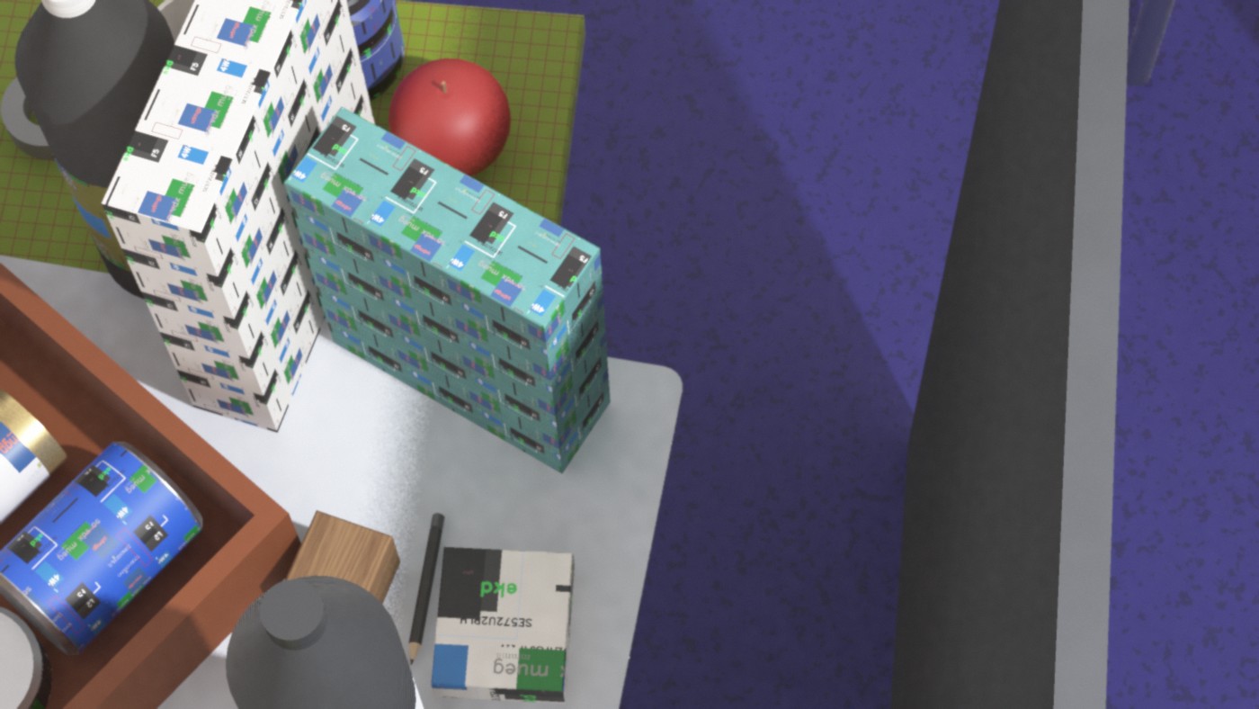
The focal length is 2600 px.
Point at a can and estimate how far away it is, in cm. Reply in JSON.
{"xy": [96, 546], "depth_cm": 149.3}
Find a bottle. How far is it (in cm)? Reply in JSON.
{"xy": [318, 650], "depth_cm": 124.4}
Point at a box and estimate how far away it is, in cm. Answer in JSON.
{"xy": [504, 625], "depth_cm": 151.8}
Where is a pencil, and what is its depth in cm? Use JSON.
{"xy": [425, 584], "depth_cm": 154.9}
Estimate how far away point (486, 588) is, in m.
1.527
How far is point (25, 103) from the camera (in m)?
1.681
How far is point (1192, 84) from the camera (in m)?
2.505
